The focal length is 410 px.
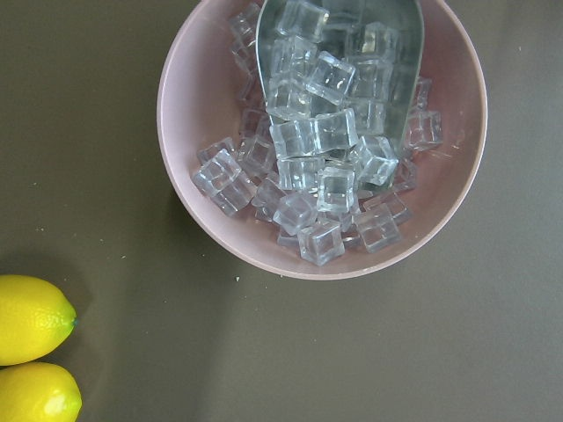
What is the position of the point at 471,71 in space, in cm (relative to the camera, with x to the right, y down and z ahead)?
(11.6, -8.5, 25.0)

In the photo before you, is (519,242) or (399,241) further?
(519,242)

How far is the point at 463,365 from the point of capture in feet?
1.146

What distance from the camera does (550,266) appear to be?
346 millimetres

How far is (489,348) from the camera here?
349mm

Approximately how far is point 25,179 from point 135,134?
0.337 feet

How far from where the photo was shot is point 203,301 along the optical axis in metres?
0.350

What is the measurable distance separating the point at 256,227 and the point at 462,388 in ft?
0.750

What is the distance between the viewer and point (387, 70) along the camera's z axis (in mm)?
256

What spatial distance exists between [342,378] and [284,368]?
0.051 meters

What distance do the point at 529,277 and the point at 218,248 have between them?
0.874 ft

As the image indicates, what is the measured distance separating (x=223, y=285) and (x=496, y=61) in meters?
0.299

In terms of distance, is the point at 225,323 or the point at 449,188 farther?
the point at 225,323

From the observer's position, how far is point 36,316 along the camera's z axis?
1.002 feet

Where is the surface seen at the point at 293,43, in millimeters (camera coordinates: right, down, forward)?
(7, -105, 257)

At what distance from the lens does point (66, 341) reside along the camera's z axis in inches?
13.86

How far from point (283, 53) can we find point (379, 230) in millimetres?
131

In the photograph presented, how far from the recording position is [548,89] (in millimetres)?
342

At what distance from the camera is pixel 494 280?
0.347m

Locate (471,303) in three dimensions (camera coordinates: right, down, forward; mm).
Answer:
(162, 81, 348)

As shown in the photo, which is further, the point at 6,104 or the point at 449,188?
the point at 6,104
